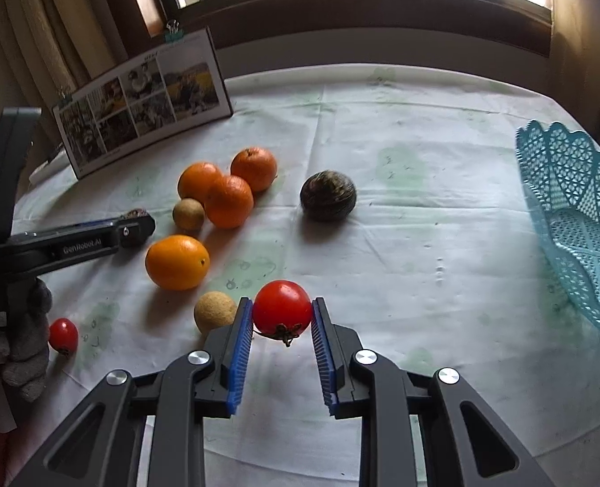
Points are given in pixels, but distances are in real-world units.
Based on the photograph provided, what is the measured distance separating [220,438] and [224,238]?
0.14 m

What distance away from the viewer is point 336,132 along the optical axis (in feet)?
0.88

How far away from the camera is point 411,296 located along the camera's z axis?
147 millimetres

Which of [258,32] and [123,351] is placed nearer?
[123,351]

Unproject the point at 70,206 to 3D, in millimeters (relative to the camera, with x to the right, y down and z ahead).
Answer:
(-336, -53, 295)

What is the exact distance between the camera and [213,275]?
0.18 m

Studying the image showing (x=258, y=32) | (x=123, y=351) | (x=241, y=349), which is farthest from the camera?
(x=258, y=32)

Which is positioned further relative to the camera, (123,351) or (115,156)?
(115,156)

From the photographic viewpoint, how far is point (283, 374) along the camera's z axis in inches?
5.18

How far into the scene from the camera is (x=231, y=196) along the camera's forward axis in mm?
186

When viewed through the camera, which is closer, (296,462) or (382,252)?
(296,462)

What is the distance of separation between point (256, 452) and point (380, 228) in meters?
0.16

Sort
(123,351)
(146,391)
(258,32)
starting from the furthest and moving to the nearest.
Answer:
(258,32) → (123,351) → (146,391)

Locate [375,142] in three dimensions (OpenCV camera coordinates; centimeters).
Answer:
(7.5, -9.8, 24.9)

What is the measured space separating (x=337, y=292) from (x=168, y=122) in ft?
1.13

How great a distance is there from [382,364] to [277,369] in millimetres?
76

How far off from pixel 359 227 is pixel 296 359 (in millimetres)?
97

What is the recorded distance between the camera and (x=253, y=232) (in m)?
0.20

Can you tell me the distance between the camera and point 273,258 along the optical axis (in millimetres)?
182

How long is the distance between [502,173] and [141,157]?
43.5 centimetres

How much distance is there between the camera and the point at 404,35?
0.50 m

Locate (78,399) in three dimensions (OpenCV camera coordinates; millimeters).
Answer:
(-155, 115, 123)

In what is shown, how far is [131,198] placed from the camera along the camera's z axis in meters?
0.27
